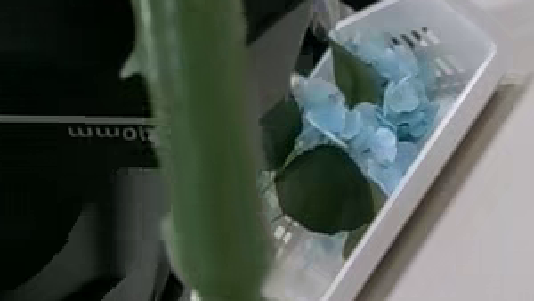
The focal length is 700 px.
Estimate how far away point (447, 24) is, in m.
0.652
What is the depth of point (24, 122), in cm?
8.4
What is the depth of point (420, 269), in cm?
58.8
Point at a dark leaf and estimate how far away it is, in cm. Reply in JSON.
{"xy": [330, 191], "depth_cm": 68.3}
